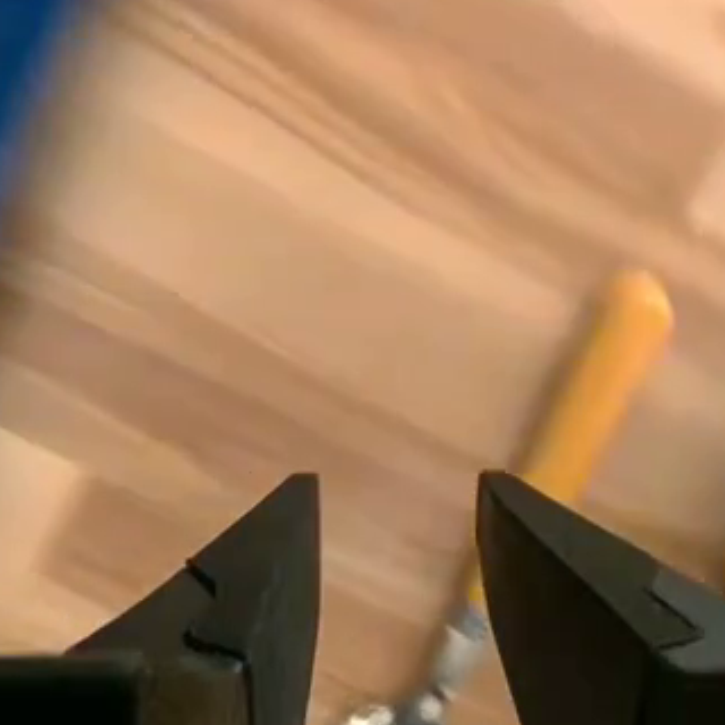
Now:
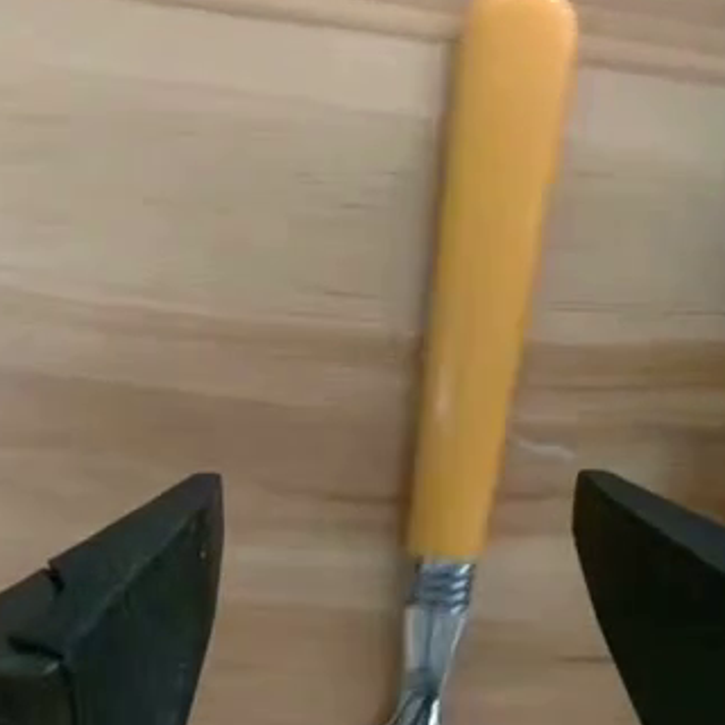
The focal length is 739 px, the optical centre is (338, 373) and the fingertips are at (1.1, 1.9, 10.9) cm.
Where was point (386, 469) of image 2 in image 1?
[457, 537]
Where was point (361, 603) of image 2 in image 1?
[415, 617]
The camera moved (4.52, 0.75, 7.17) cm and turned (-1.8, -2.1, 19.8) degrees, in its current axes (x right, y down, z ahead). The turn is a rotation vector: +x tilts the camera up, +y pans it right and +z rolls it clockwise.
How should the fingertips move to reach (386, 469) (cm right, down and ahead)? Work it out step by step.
Match in image 1: (457, 537)
Lens distortion: small
Without the rotation = (457, 537) rotated by (1.8, 2.1, -19.8) degrees = (529, 460)
Shift in x = 529 - 386 = 143 px
Pixels from centre = 529 - 338 = 191 px
Depth = (focal length * move right - pixels from centre * move ahead) / shift = (739 * 4.52 - 191 * 7.17) / 143 = (3340.28 - 1369.47) / 143 = 1970.81 / 143 = 13.8 cm
Right of the camera = (x - centre x) * depth / focal length = (386 - 338) * 13.8 / 739 = 0.9 cm
Down from the camera = (y - centre y) * depth / focal length = (469 - 373) * 13.8 / 739 = 1.8 cm
From the fingertips = (right, down, depth) - fingertips = (0.9, 1.8, 13.8) - (1.1, 1.9, 10.9) = (-0.2, -0.1, 2.9) cm
Between the fingers? no
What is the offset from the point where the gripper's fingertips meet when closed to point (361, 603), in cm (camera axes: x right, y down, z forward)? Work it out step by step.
Match in image 1: (415, 617)
Lens distortion: small
Without the rotation = (415, 617) rotated by (1.8, 2.1, -19.8) degrees = (515, 549)
Shift in x = 515 - 361 = 154 px
Pixels from centre = 515 - 338 = 177 px
Depth = (focal length * move right - pixels from centre * move ahead) / shift = (739 * 4.52 - 177 * 7.17) / 154 = (3340.28 - 1269.09) / 154 = 2071.19 / 154 = 13.4 cm
Right of the camera = (x - centre x) * depth / focal length = (361 - 338) * 13.4 / 739 = 0.4 cm
Down from the camera = (y - centre y) * depth / focal length = (603 - 373) * 13.4 / 739 = 4.2 cm
From the fingertips = (right, down, depth) - fingertips = (0.4, 4.2, 13.4) - (1.1, 1.9, 10.9) = (-0.7, 2.3, 2.5) cm
Between the fingers? no
